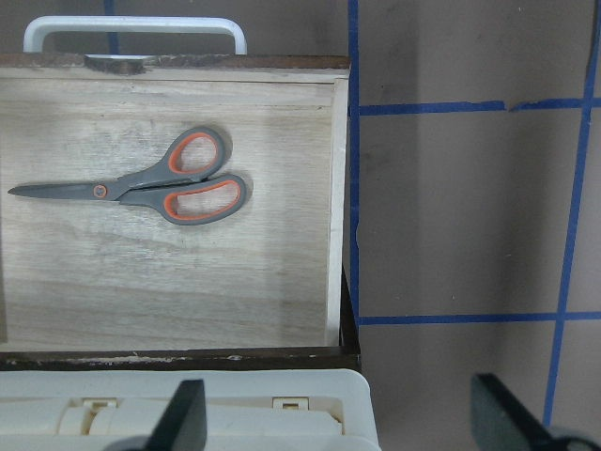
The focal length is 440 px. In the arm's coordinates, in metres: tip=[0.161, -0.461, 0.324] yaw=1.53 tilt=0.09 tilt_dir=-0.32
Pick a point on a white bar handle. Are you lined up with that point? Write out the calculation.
White bar handle: pixel (44, 25)
Going straight down, the gripper lands at: (325, 254)
Error right in the image ≈ -0.202 m
Error up in the image ≈ 0.177 m
Image right, in the arm's axes = (cos(yaw), sin(yaw)) = (cos(1.53), sin(1.53)) = (0.041, 0.999)
Image up, in the arm's axes = (-sin(yaw), cos(yaw)) = (-0.999, 0.041)
Move = error right × image right + error up × image up = -0.202 × (0.041, 0.999) + 0.177 × (-0.999, 0.041) = (-0.185, -0.195) m
Target = tip + move = (0.161, -0.461) + (-0.185, -0.195) = (-0.024, -0.656) m
Length of the move = √((-0.185)² + (-0.195)²) = 0.269 m
Lined up (within 0.02 m)? 0.269 ≥ 0.02, so no
